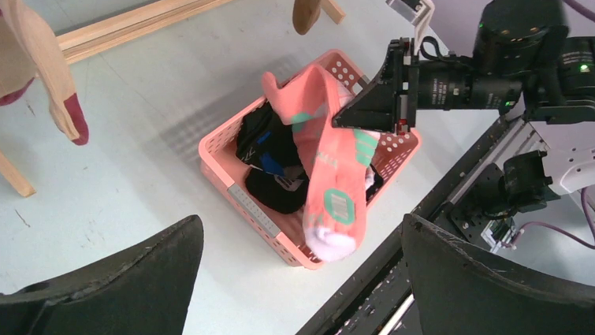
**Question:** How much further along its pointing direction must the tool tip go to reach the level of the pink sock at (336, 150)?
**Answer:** roughly 22.9 centimeters

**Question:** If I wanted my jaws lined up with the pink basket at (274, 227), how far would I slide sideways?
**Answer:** left by 3.4 centimeters

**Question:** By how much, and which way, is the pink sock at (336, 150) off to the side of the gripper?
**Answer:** right by 4.3 centimeters

